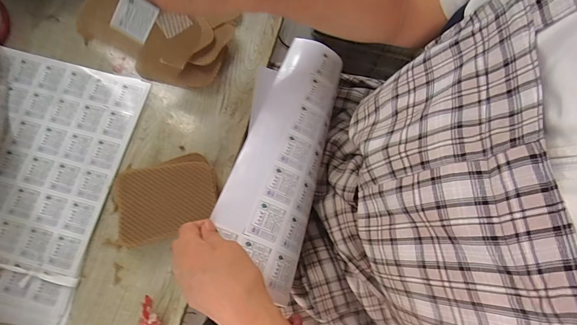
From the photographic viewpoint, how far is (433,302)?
0.22 metres

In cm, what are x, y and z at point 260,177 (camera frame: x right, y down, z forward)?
(-3.3, 1.7, 36.5)

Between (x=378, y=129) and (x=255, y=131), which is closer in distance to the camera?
(x=378, y=129)

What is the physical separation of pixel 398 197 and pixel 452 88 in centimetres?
9.1

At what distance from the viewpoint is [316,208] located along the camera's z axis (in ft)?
1.38

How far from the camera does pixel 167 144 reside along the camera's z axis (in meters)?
0.45

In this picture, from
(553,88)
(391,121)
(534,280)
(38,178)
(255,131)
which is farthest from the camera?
(38,178)

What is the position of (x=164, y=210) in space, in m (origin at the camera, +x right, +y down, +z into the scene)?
(-0.156, 0.061, 0.401)

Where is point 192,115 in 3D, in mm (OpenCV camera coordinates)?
(-141, -69, 463)

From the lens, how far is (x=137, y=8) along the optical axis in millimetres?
370

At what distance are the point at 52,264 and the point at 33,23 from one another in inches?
15.06

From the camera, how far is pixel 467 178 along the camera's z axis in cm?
20.0

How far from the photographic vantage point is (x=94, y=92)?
46.8 cm

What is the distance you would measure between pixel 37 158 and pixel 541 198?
562 mm

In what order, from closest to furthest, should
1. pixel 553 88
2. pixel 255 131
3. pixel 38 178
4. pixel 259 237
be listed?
pixel 553 88, pixel 259 237, pixel 255 131, pixel 38 178

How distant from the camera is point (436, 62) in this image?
0.26m

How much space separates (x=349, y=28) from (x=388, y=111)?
13.9cm

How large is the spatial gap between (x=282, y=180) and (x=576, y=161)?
258 mm

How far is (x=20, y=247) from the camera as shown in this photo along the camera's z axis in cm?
41.4

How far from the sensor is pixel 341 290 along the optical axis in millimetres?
406

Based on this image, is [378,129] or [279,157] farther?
[279,157]

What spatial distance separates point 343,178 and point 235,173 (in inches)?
5.27

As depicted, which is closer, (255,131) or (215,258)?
(215,258)
